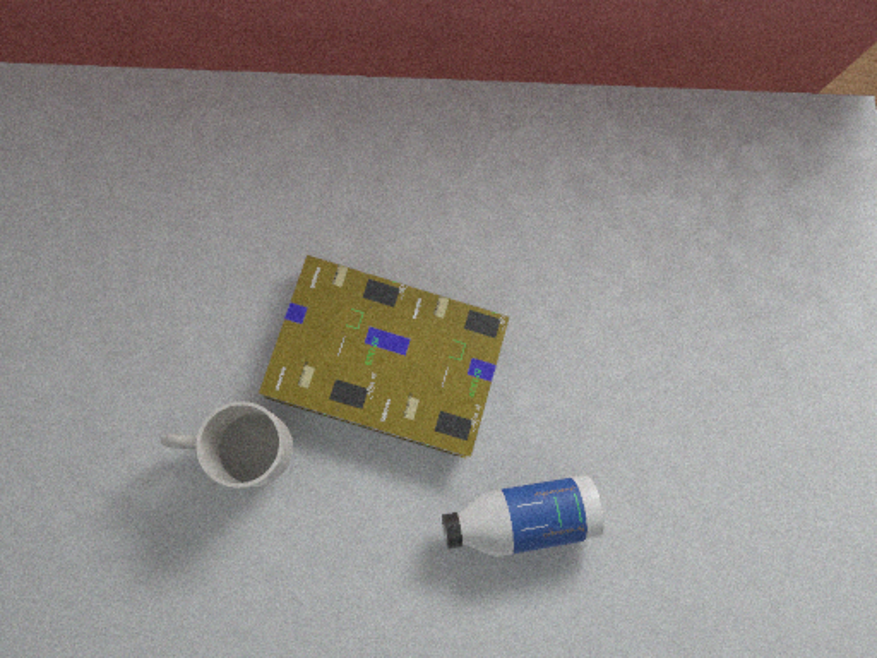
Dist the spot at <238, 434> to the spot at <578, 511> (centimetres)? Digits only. 31
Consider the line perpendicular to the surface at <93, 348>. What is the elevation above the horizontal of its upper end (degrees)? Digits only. 90
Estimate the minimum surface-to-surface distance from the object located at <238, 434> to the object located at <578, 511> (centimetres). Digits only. 14
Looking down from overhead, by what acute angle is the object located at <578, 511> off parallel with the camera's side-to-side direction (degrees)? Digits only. 9
